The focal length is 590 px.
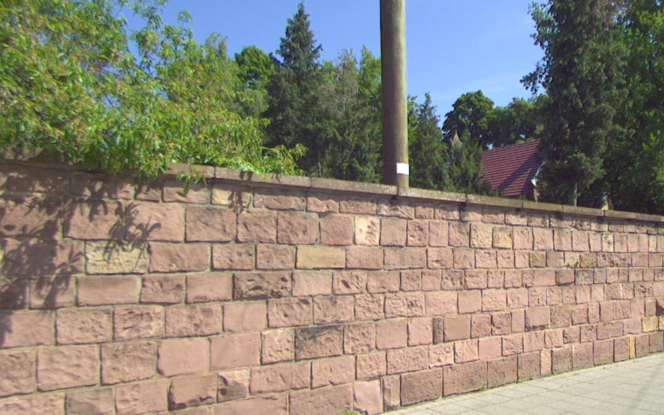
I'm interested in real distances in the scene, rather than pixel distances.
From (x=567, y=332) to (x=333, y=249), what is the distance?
11.4 feet

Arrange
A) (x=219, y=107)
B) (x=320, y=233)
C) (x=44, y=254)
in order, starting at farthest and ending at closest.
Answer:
(x=219, y=107), (x=320, y=233), (x=44, y=254)

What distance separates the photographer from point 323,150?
26104mm

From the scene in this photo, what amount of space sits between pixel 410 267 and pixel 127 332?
8.13 ft

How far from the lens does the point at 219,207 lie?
4.38 m

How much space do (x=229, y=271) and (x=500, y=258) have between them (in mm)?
3037

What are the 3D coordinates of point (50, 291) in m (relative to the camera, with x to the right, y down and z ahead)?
(-1.67, 0.50, 3.73)

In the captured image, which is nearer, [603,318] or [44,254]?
[44,254]

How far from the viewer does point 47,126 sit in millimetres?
3660

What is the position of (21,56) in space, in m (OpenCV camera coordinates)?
(-1.74, -0.81, 3.63)

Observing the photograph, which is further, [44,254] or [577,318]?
[577,318]

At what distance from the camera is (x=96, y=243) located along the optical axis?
3.92m

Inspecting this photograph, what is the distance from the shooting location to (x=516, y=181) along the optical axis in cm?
4730

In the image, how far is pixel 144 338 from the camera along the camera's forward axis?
401cm

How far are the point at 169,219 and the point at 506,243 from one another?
11.7 ft

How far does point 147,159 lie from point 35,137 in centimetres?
65

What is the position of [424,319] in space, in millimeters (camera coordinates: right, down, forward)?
(873, 1015, 5407)

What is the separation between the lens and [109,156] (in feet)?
12.1

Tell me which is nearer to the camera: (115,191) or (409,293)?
(115,191)

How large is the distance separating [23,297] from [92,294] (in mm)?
366

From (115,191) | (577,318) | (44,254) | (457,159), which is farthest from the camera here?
(457,159)

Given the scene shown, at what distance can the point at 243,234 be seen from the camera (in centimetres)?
446

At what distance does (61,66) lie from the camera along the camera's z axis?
3.85 metres
